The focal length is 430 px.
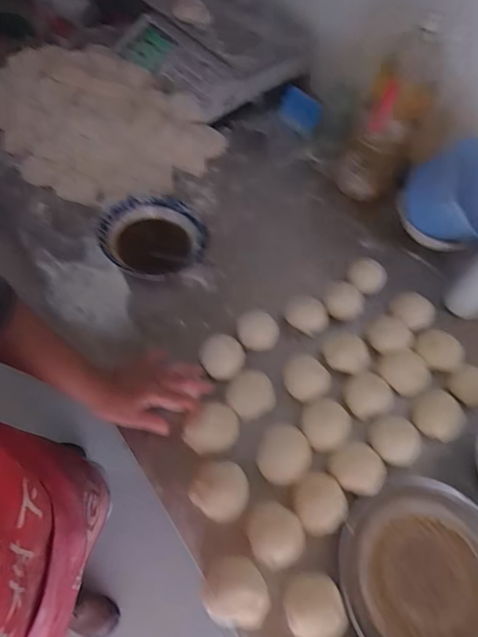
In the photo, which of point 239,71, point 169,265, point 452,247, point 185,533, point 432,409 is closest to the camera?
point 185,533

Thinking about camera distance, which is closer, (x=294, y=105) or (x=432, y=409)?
(x=432, y=409)

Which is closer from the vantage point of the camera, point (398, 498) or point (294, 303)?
point (398, 498)

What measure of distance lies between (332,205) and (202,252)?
1.105 ft

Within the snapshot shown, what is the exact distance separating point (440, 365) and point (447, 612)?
353 mm

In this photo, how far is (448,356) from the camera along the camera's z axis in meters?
0.706

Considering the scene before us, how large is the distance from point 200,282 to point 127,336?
0.158m

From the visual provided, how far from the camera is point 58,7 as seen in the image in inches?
50.13

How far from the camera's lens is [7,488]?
0.340 m

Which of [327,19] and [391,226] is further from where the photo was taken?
[327,19]

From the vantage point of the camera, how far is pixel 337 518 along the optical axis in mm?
542

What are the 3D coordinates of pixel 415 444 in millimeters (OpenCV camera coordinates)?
(249, 178, 600)

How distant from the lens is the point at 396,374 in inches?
26.50

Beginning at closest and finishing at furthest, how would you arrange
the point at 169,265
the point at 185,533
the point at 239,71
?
the point at 185,533 → the point at 169,265 → the point at 239,71

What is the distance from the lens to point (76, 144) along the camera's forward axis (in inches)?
32.07

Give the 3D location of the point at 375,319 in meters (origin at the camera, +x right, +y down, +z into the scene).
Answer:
(0.230, 0.003, 0.727)

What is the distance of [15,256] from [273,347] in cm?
44.8

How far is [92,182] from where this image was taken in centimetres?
78.7

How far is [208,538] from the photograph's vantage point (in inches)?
20.37

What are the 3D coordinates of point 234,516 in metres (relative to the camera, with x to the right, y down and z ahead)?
(-0.005, 0.245, 0.523)

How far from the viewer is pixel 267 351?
0.678 m

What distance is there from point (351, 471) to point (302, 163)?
0.660m

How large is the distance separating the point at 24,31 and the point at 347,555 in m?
1.341
